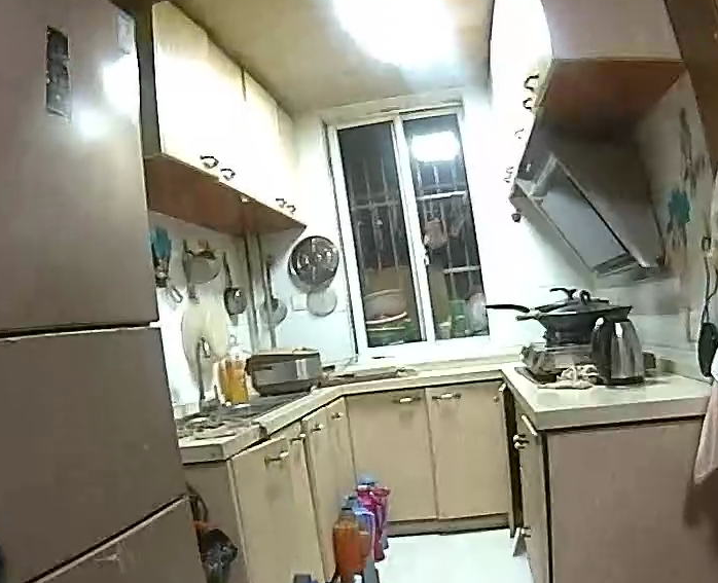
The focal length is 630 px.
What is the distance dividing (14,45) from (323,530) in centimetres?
202.0

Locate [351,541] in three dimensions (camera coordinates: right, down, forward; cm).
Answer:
(-2.8, 99.7, 239.3)

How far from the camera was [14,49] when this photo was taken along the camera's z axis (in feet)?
2.879

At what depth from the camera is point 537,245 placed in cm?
333.7

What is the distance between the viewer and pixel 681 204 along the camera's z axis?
1742mm

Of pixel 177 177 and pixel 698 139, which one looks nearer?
pixel 698 139

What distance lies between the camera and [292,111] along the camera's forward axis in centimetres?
352.4

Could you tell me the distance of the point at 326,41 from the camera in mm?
2719

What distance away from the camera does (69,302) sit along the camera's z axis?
3.111 ft

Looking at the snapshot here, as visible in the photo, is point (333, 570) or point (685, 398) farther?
point (333, 570)

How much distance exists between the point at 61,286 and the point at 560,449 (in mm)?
1153

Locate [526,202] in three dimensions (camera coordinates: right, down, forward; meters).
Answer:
(0.854, -0.487, 3.185)

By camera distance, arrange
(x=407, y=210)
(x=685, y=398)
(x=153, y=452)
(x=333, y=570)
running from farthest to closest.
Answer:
(x=407, y=210), (x=333, y=570), (x=685, y=398), (x=153, y=452)

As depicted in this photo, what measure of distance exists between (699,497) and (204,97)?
2.124 metres

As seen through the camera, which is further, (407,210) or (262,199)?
(407,210)

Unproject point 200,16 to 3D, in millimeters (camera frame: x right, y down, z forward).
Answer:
(-594, -1111, 2272)

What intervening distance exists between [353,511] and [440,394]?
70.6 cm

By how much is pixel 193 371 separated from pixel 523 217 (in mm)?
1919

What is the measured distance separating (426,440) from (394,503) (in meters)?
0.360

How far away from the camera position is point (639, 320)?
7.675 ft

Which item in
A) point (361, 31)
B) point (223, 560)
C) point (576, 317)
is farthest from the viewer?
point (361, 31)

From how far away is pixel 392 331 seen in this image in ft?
11.611

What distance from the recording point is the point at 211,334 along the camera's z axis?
9.525 ft
